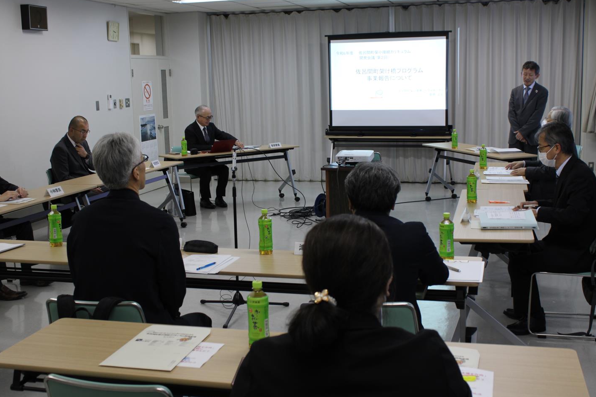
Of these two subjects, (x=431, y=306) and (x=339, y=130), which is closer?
(x=431, y=306)

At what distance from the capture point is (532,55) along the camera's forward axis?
7.80m

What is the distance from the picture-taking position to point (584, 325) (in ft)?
11.5

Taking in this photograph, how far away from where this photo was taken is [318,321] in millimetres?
1054

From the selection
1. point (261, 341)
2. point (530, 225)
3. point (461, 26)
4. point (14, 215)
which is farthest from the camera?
point (461, 26)

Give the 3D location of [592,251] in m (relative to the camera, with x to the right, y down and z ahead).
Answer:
(1.67, 0.30, 3.26)

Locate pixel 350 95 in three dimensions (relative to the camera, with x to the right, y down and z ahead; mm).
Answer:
(751, -1490, 8290)

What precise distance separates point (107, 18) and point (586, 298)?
6681 mm

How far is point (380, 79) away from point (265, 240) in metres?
5.59

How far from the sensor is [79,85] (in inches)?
280

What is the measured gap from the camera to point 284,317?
12.1 ft

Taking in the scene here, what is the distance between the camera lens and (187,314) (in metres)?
2.54

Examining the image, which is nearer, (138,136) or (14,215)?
(14,215)

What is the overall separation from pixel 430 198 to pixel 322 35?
10.0 feet

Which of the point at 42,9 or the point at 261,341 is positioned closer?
the point at 261,341

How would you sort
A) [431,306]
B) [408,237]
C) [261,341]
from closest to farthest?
[261,341] < [408,237] < [431,306]

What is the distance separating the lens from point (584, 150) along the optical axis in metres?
7.69

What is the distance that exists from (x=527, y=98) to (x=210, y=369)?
6127 millimetres

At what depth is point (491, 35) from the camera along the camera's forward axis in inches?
311

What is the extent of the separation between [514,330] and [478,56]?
18.1ft

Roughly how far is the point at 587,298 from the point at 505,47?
216 inches

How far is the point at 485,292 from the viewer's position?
4.09 m

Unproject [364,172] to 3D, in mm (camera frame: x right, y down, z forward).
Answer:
(267, -107, 2317)
